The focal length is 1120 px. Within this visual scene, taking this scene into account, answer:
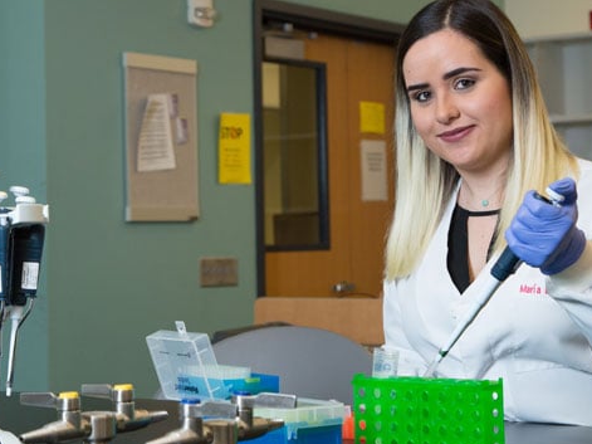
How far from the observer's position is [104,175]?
369 centimetres

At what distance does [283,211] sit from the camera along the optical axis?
4547mm

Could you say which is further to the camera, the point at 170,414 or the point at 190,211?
the point at 190,211

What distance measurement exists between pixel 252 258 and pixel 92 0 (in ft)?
3.69

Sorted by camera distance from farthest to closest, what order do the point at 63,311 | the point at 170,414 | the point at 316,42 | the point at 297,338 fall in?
the point at 316,42 → the point at 63,311 → the point at 297,338 → the point at 170,414

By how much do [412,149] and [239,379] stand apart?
30.1 inches

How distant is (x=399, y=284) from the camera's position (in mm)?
2018

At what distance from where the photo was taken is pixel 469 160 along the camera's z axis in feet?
6.12

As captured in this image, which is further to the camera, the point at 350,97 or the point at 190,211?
the point at 350,97

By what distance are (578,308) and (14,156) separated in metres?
2.48

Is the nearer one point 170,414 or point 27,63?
point 170,414

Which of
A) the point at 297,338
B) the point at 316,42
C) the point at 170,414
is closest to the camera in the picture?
the point at 170,414

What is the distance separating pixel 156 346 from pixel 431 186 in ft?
2.42

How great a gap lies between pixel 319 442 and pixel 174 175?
107 inches

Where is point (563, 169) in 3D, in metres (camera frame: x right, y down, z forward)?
(0.43, -0.09, 1.83)

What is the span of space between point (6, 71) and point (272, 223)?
1.30 metres

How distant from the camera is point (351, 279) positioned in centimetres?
482

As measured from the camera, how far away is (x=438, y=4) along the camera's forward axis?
193 centimetres

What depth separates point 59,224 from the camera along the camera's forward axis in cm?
355

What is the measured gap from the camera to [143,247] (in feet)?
12.5

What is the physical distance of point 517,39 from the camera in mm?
1869

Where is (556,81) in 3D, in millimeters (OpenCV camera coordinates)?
(1303, -705, 5673)

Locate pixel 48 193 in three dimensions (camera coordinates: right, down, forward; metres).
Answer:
(-0.78, -0.09, 3.51)
